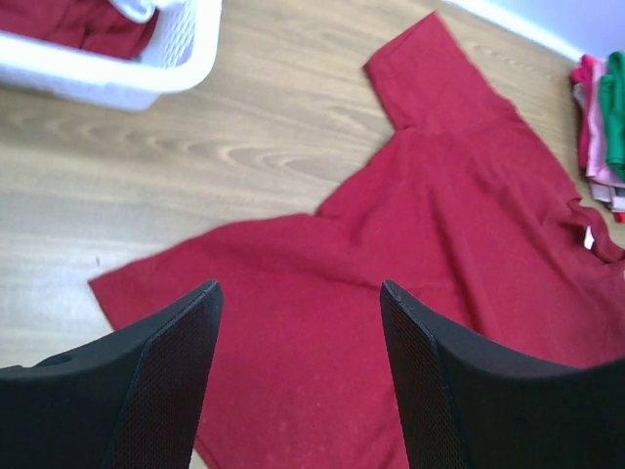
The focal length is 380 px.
[request] Find the distance between point (457,308) and the camera. A rough figure will do.
[reply] 430 mm
[request] I'm trying to figure out if point (247,206) or point (477,370) is closer to the camera. Which?
[reply] Point (477,370)
[request] Find the depth of point (550,222). A rough figure will do.
[reply] 533 mm
